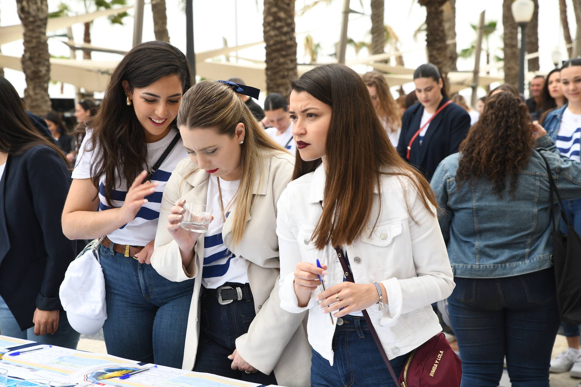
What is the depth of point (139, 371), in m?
1.91
